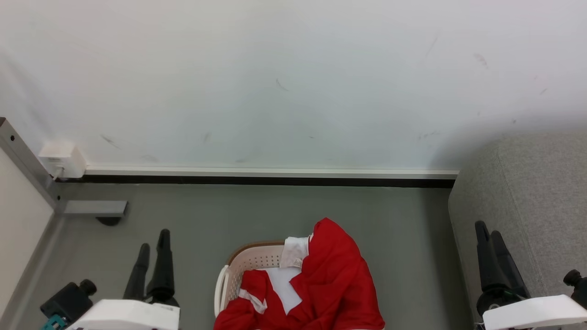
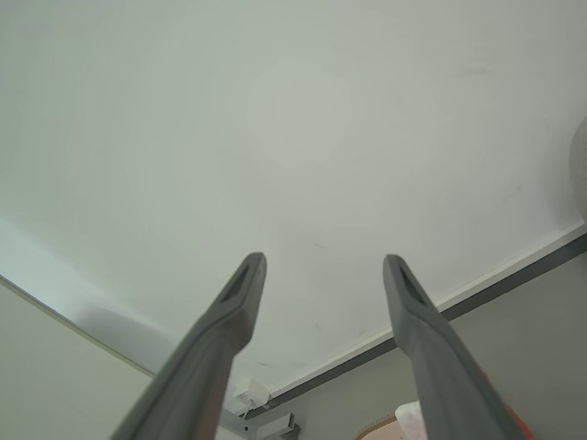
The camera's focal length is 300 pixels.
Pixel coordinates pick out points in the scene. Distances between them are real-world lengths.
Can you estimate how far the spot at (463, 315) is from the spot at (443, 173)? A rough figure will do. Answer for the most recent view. approximately 14 inches
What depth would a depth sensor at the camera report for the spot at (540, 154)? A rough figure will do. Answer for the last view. approximately 19 inches
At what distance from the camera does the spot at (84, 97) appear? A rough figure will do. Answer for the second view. approximately 25 inches
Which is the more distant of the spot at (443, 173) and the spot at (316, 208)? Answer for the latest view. the spot at (316, 208)
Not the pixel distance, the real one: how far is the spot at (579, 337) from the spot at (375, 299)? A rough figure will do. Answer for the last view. approximately 16 inches
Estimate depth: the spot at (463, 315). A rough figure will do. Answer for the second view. approximately 26 inches
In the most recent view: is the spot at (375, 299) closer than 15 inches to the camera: no
